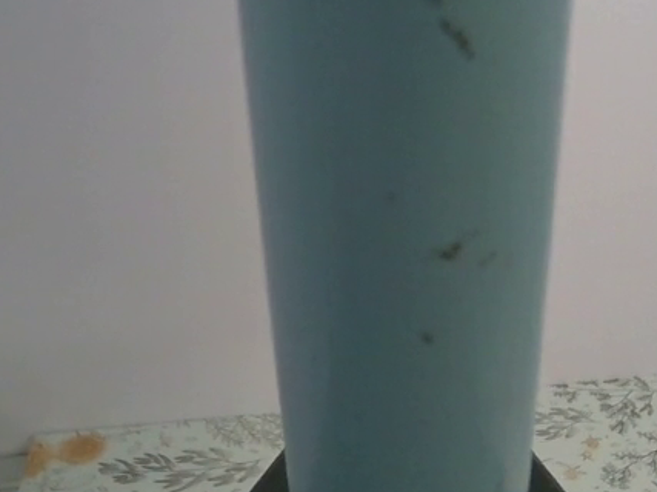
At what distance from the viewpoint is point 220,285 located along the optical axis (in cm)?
46.6

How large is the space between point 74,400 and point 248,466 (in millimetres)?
130

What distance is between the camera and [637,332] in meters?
0.57

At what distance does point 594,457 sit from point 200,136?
380 mm

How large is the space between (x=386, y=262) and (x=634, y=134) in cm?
47.9

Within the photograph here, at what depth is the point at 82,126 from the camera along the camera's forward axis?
0.40 m

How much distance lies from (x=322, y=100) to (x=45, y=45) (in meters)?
0.37

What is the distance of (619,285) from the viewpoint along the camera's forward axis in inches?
21.14

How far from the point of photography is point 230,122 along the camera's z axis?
0.41 metres

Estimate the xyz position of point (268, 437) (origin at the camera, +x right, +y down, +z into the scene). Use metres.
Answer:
(-0.043, 0.142, 0.508)

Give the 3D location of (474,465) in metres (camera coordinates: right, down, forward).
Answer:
(0.013, 0.019, 0.058)

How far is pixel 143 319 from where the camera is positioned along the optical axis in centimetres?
46.8

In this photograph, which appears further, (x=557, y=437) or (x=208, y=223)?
(x=557, y=437)

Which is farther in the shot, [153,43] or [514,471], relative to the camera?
[153,43]

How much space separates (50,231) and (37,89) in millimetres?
89

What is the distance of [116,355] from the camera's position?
0.48m

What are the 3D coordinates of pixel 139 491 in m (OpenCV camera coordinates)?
(-0.123, 0.162, 0.461)

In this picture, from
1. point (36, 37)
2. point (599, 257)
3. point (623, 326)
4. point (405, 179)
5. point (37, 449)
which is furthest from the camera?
point (623, 326)

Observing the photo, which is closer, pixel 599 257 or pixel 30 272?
pixel 30 272

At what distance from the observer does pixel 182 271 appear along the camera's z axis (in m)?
0.46

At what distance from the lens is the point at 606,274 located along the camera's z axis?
0.53 meters

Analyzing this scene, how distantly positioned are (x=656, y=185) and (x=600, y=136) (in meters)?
0.07

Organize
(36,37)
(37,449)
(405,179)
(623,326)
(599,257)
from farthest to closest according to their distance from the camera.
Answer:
(623,326) > (599,257) > (37,449) > (36,37) > (405,179)
